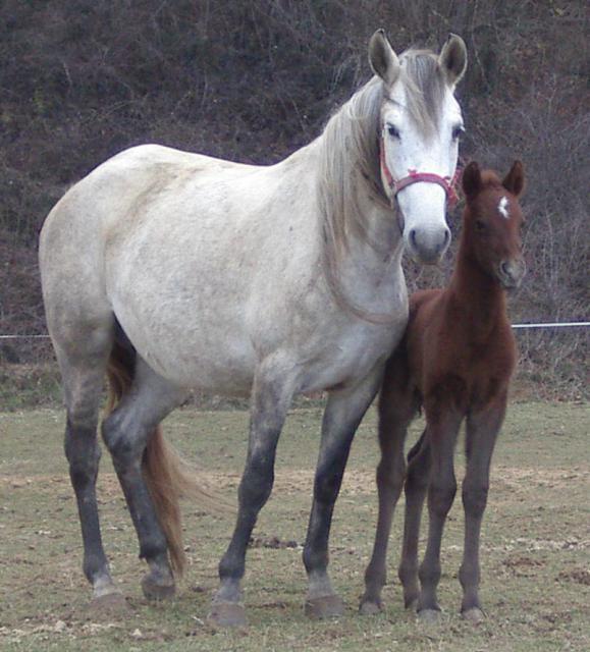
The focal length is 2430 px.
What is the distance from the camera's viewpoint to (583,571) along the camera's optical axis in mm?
11088

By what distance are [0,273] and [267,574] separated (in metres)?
21.1

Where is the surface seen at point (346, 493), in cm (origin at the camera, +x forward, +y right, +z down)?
(1631, 35, 112)

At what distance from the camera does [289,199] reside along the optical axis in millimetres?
9963

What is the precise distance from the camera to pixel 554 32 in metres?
39.2

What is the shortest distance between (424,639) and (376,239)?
159 centimetres

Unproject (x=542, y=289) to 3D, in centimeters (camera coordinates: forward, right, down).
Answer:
(2992, 304, -44)

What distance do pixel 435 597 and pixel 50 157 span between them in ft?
90.6

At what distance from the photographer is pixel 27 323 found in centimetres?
3104

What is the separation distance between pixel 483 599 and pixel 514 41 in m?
29.0

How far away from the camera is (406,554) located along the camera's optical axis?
10.2 m

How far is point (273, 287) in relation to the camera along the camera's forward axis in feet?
31.5

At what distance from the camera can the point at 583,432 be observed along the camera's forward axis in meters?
21.3

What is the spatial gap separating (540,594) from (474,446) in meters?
1.24

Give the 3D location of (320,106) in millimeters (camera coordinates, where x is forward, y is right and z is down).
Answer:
(37738, 395, -3404)

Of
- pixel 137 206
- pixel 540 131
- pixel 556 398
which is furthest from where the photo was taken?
pixel 540 131

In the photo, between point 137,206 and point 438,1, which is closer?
point 137,206

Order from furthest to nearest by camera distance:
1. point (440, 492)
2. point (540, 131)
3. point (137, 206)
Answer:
1. point (540, 131)
2. point (137, 206)
3. point (440, 492)

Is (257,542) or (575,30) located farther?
(575,30)

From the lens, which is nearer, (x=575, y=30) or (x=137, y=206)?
(x=137, y=206)

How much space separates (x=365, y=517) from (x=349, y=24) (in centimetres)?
2434

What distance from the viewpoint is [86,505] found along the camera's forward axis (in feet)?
37.2

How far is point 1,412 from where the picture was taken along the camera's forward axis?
26.4 m
